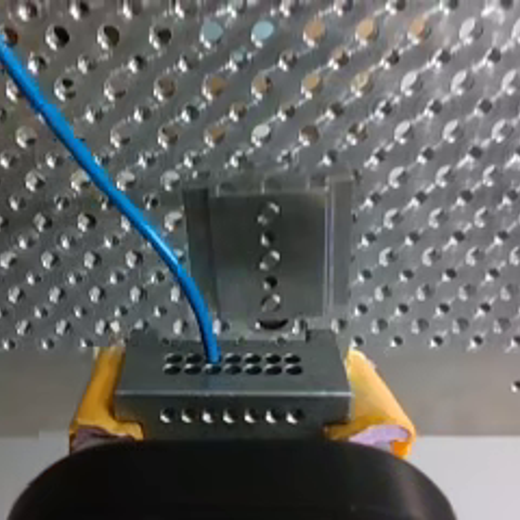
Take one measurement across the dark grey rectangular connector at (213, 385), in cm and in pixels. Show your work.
Physical span ≈ 4.0 cm
Endpoints: (118, 385), (347, 385)
Span in pixels = 347 − 118 = 229 px
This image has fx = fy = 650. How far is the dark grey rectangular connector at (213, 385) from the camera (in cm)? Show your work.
Distance = focal length × physical span / span in pixels = 650 × 4.0 / 229 = 11.4 cm
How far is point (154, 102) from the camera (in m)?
0.272
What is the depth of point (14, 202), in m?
0.296
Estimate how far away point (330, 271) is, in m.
0.184
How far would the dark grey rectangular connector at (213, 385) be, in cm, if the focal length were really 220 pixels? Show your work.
Distance = focal length × physical span / span in pixels = 220 × 4.0 / 229 = 3.8 cm
